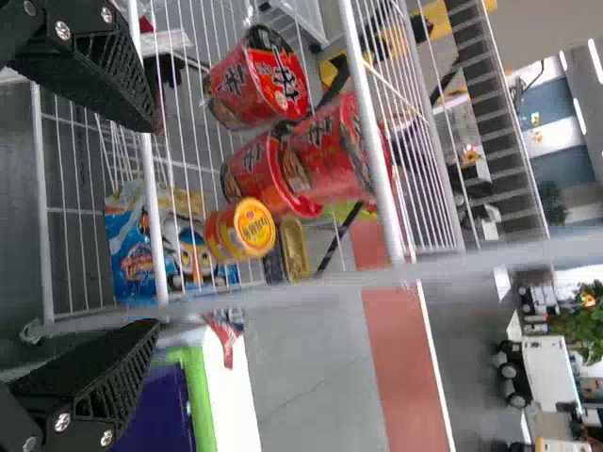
<question>What's the z-distance of the point at (556,31) from the camera (metres)? Digits only.</question>
<answer>1.71</answer>
